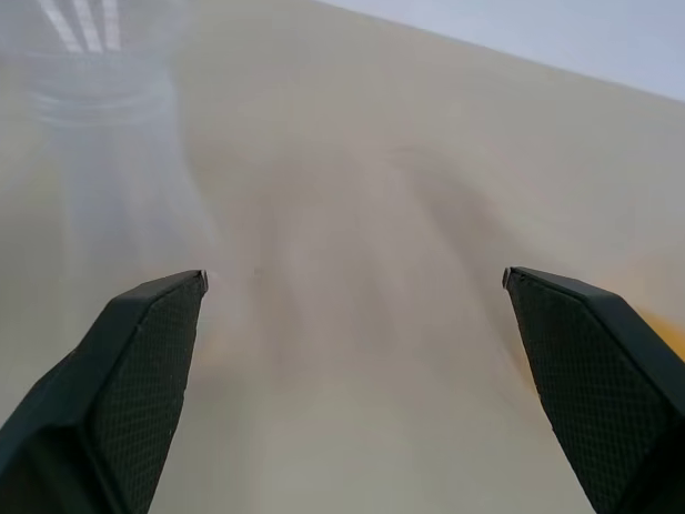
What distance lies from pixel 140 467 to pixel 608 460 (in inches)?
2.83

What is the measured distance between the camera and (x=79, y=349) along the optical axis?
0.210ft

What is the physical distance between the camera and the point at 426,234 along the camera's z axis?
0.303 m

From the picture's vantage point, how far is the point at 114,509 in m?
0.061

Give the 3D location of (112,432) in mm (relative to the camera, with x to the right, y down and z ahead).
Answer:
(-31, 24, 58)

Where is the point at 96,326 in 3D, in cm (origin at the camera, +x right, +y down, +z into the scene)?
(-3.9, 1.1, 6.8)

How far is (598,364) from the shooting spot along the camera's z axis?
68mm

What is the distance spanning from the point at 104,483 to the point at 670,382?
7.8cm

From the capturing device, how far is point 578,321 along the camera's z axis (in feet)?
0.241

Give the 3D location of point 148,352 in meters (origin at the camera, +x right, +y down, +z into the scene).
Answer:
(-0.031, 0.015, 0.068)

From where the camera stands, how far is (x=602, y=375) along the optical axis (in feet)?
0.222

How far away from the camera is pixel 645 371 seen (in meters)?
0.061

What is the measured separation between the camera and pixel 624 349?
6.4cm

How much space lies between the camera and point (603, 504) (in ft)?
0.221

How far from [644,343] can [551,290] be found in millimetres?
20
